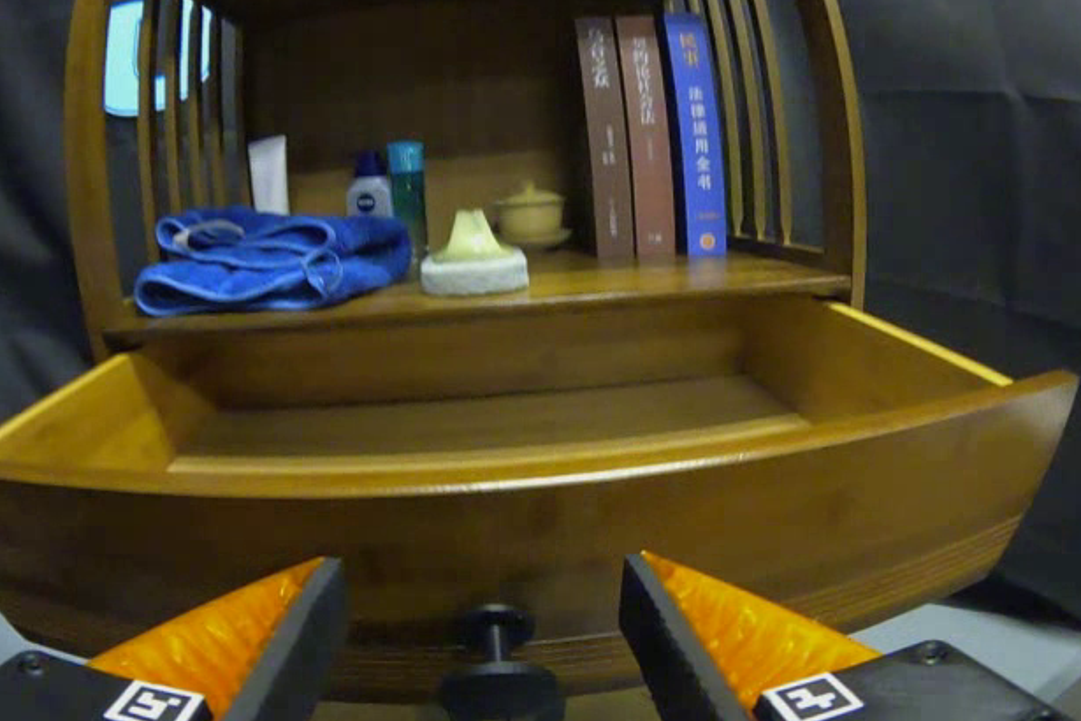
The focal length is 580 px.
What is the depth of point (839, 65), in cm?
30.1
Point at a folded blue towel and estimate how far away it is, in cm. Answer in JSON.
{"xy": [271, 262], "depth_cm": 37.7}
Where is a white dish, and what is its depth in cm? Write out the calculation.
Pixel: (475, 280)
Endpoints: (419, 280), (525, 268)
Apparent size = sqrt((525 - 419)^2 + (280 - 268)^2) = 107 px
Real size ≈ 7.2 cm
Depth = focal length * real size / apparent size = 580 * 7.2 / 107 = 39.0 cm
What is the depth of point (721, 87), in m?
0.472
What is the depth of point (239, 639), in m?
0.093
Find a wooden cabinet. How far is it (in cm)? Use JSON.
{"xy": [471, 122], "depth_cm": 63.7}
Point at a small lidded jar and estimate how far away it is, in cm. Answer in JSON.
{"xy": [531, 211], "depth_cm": 57.1}
